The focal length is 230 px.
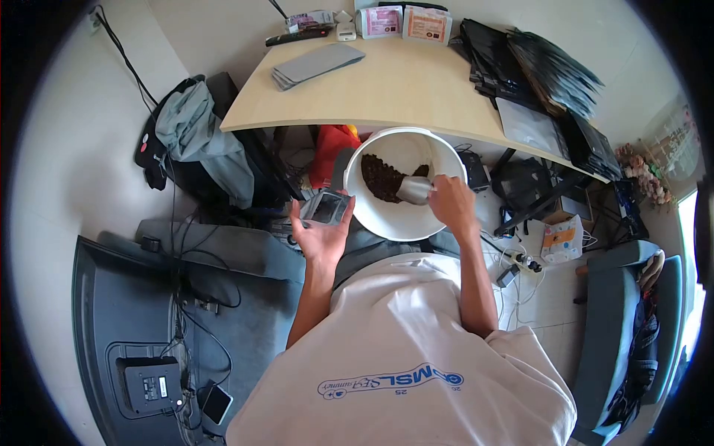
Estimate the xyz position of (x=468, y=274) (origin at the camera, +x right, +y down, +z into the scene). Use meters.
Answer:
(0.172, 0.069, 0.337)

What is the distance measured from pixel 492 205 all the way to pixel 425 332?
103.0cm

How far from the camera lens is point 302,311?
38.5cm

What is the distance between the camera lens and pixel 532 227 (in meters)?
1.059

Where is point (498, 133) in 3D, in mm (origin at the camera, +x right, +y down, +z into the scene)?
(263, -190, 356)

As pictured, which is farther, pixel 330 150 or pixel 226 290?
pixel 330 150

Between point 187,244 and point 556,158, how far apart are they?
94.8 cm

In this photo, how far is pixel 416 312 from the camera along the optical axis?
361 millimetres

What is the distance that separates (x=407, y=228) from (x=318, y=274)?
0.240m

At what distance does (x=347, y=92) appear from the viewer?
0.389 metres

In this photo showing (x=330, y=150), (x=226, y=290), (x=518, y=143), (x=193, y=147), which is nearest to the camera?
(x=518, y=143)

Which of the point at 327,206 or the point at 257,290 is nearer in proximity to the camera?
the point at 327,206

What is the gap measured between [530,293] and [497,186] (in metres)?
0.623

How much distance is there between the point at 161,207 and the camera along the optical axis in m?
0.545

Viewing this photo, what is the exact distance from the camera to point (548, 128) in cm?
35.2

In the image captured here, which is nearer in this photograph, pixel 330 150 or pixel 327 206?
pixel 327 206

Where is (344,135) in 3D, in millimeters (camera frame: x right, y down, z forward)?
(-78, -422, 943)

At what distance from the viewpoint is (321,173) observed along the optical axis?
3.533 ft

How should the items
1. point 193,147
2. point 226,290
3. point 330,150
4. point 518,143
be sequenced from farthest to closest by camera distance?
1. point 330,150
2. point 226,290
3. point 193,147
4. point 518,143

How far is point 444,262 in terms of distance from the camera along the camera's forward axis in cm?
44.0

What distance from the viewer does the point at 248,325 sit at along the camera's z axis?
22.11 inches

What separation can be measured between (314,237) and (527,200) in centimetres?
110.9

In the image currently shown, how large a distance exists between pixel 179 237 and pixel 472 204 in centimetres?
74.2
